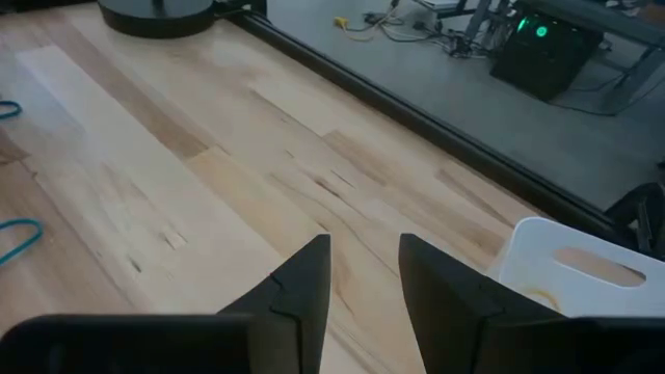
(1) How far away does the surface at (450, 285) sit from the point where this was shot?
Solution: 72mm
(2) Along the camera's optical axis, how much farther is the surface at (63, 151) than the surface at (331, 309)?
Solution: 60mm
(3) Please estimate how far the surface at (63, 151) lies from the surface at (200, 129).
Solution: 118mm
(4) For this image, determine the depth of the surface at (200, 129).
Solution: 348mm
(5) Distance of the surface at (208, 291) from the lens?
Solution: 236mm
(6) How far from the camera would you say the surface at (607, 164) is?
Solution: 1910mm
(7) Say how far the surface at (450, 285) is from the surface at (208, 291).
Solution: 205mm
